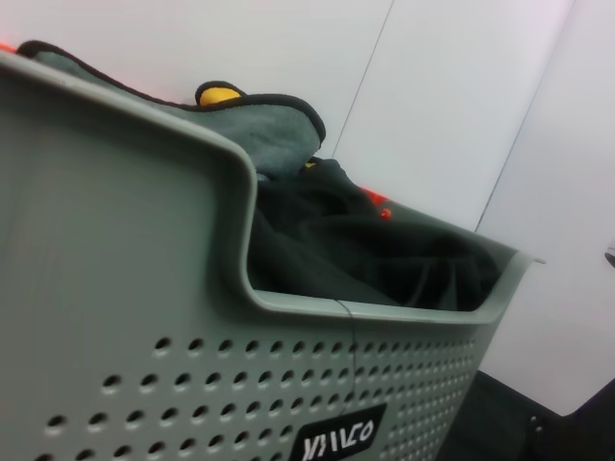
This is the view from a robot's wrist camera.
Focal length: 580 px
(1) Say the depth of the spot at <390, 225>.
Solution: approx. 33.3 cm
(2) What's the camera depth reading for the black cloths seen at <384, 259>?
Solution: approx. 31.4 cm
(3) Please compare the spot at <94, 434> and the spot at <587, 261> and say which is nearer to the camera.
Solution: the spot at <94, 434>
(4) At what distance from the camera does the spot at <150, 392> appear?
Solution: approx. 14.9 cm
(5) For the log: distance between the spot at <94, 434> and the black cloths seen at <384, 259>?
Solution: approx. 20.0 cm
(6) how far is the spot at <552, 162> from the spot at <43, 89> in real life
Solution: approx. 85.1 cm
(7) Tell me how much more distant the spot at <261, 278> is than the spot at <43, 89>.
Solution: approx. 7.4 cm
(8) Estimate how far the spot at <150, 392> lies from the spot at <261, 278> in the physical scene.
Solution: approx. 4.8 cm
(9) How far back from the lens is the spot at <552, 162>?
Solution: approx. 84.9 cm
